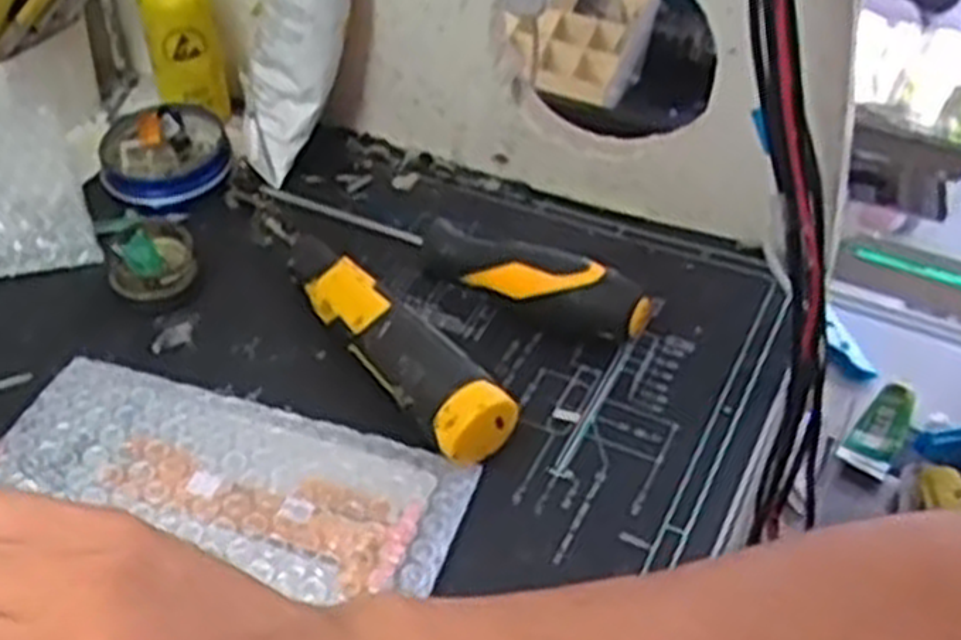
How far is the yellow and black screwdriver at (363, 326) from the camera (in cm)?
46.7
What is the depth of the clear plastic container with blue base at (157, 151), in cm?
55.3
